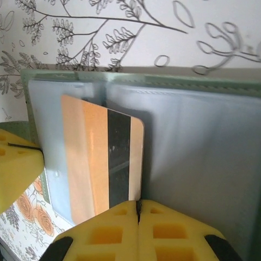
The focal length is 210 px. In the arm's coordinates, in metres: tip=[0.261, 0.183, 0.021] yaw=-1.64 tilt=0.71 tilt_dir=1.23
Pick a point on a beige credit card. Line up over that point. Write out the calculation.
Beige credit card: at (96, 157)
Where the gripper would land: (151, 200)
Gap right in the image ≈ -0.030 m
Gap up in the image ≈ 0.016 m
Image right, in the arm's axes = (cos(yaw), sin(yaw)) = (cos(-1.64), sin(-1.64)) = (-0.069, -0.998)
Image up, in the arm's axes = (-sin(yaw), cos(yaw)) = (0.998, -0.069)
Move = gap right · image right + gap up · image up = -0.030 · (-0.069, -0.998) + 0.016 · (0.998, -0.069) = (0.018, 0.029) m
Target = tip + move = (0.261, 0.183) + (0.018, 0.029) = (0.279, 0.212) m
Distance to move = √(0.018² + 0.029²) = 0.034 m
Lined up already (within 0.02 m)? 0.034 ≥ 0.02, so no
